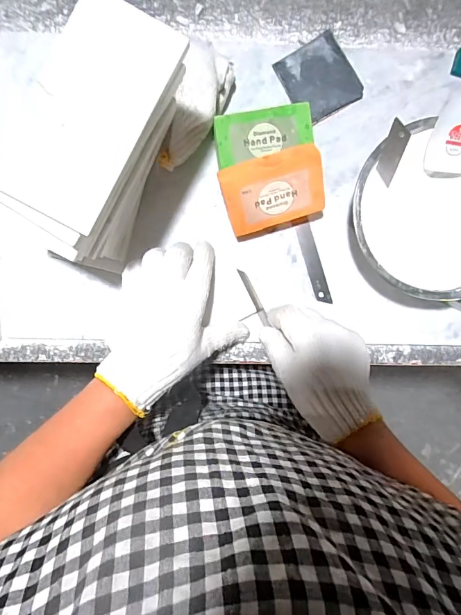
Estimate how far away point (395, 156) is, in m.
0.353
